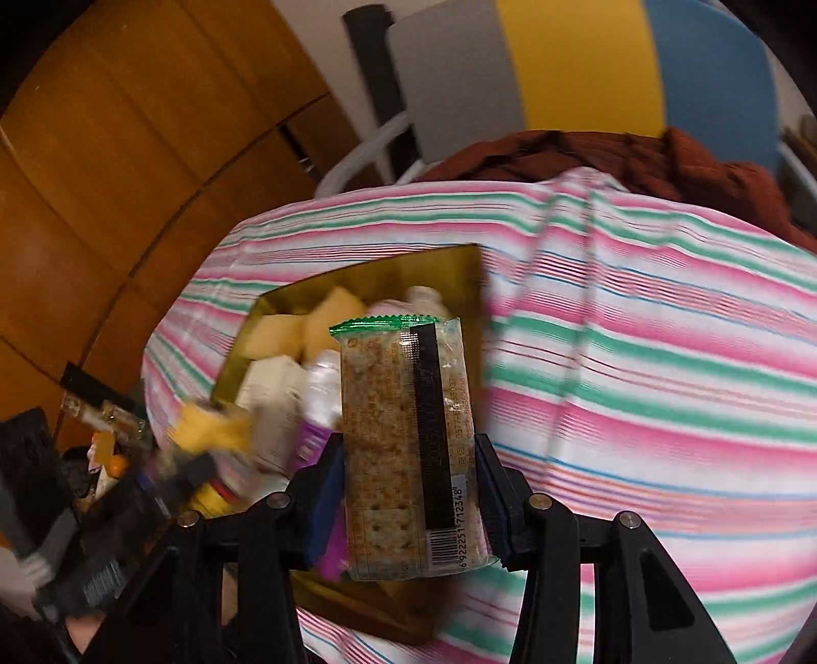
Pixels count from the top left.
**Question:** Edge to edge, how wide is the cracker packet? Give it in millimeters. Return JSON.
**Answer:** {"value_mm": 46}

